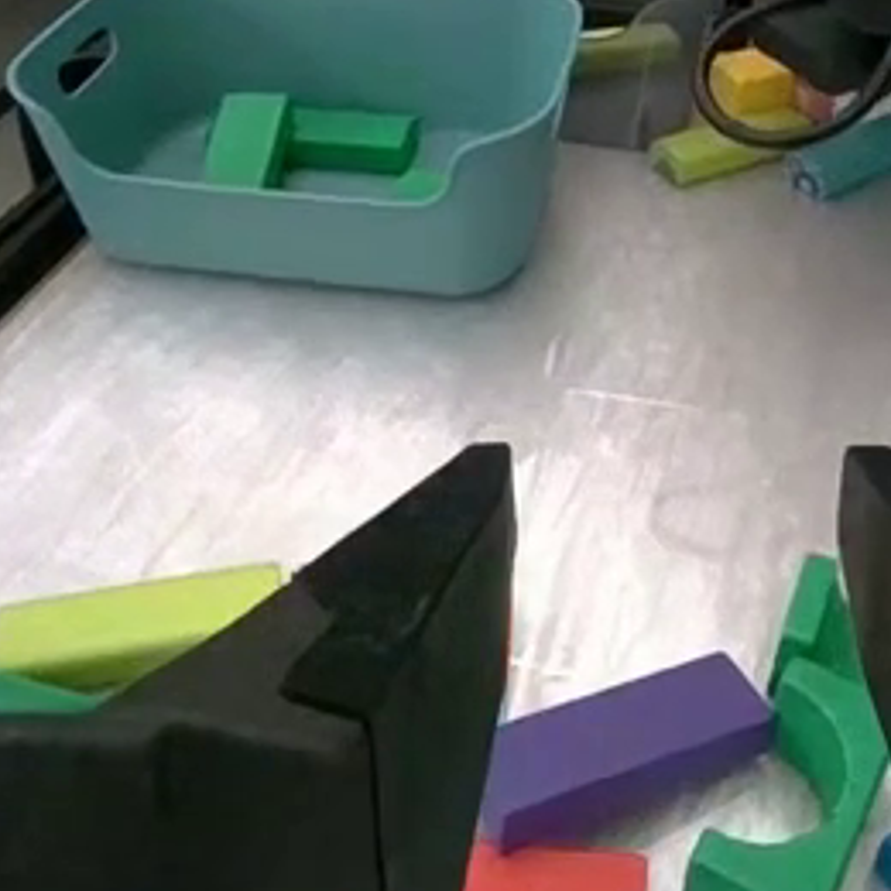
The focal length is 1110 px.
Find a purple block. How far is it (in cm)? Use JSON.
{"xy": [618, 745], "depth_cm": 26.1}
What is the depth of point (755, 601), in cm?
32.1
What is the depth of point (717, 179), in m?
0.497
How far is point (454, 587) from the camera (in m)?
0.077
